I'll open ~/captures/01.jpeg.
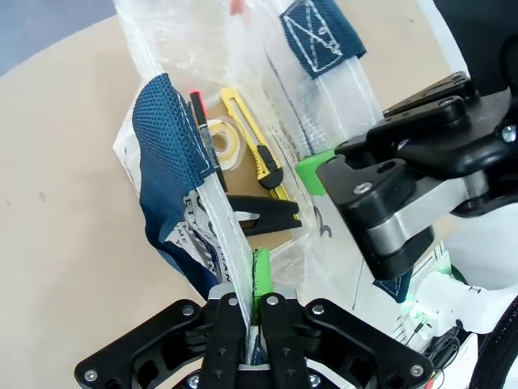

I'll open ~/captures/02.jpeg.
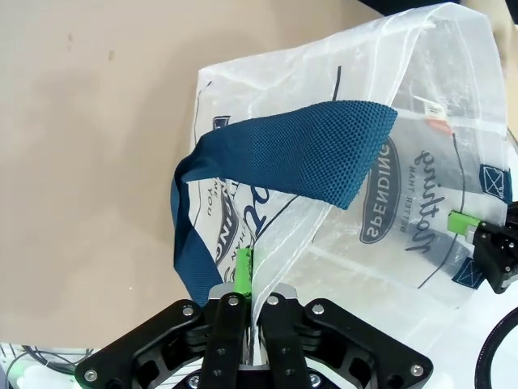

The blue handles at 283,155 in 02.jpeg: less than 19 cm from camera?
yes
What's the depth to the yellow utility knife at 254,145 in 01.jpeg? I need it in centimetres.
approx. 38.2 cm
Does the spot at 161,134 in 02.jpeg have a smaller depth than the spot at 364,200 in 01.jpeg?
no
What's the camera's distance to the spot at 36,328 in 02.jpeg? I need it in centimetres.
approx. 31.3 cm
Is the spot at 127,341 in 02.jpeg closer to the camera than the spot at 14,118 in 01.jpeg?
yes
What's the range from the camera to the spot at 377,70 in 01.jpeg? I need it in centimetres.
approx. 45.5 cm
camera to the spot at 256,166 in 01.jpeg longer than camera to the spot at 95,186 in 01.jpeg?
yes
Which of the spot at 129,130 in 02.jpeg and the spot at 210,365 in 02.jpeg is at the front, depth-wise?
the spot at 210,365 in 02.jpeg
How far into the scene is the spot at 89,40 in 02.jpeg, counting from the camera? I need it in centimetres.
approx. 26.5 cm
